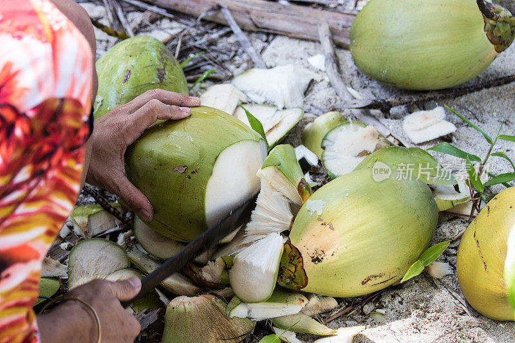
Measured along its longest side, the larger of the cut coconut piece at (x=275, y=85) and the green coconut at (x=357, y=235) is the green coconut.
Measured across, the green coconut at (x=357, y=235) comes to 15.4cm.
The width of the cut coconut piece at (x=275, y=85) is 7.4cm.
